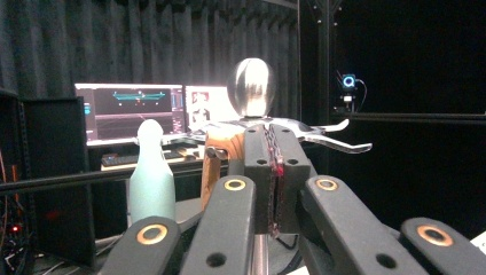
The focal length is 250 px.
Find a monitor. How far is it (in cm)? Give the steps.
Location: (120, 104)
Edges: (130, 84), (130, 142)
Size in pixels = 142 - 84 = 58 px
True size ≈ 34.9 cm
Depth = focal length * true size / size in pixels = 250 * 34.9 / 58 = 150.4 cm
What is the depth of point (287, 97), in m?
2.619
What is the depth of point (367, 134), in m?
1.330
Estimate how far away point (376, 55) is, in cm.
128.0
